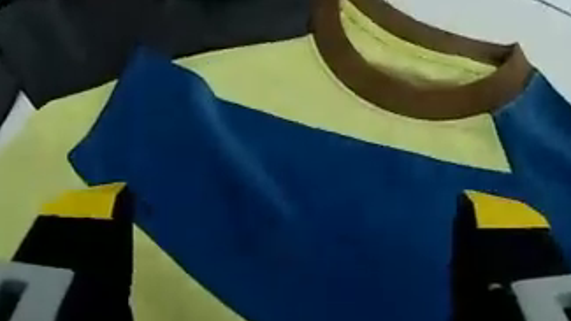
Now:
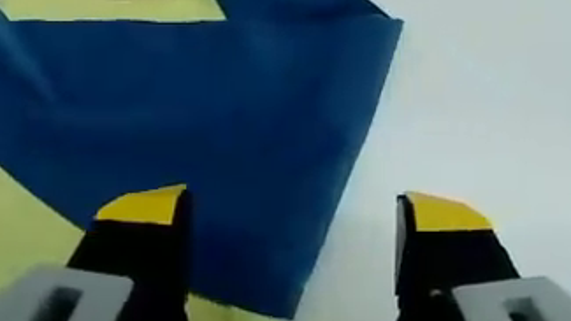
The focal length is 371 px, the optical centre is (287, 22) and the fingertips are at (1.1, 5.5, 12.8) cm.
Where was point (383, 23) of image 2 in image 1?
out of view
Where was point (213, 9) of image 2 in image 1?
[499, 157]
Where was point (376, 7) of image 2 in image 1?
out of view
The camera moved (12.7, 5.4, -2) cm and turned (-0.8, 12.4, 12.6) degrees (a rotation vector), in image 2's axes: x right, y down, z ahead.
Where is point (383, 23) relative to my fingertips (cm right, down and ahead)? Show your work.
Match in image 1: out of view, so can't triangulate
Depth by eye ~ 18.6 cm
Right of the camera = (x - centre x) * depth / focal length = (383 - 287) * 18.6 / 371 = 4.8 cm
Down from the camera = (y - centre y) * depth / focal length = (23 - 22) * 18.6 / 371 = 0.1 cm
From the fingertips = (right, down, depth) - fingertips = (4.8, 0.1, 18.6) - (1.1, 5.5, 12.8) = (3.7, -5.4, 5.8) cm
Between the fingers? no
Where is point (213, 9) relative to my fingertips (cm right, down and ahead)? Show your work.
Match in image 1: (499, 157)
Lens distortion: too large to triangulate
Depth by eye ~ 20.3 cm
Right of the camera = (x - centre x) * depth / focal length = (213 - 287) * 20.3 / 371 = -4.0 cm
Down from the camera = (y - centre y) * depth / focal length = (9 - 22) * 20.3 / 371 = -0.7 cm
From the fingertips = (right, down, depth) - fingertips = (-4.0, -0.7, 20.3) - (1.1, 5.5, 12.8) = (-5.1, -6.2, 7.5) cm
Between the fingers? no
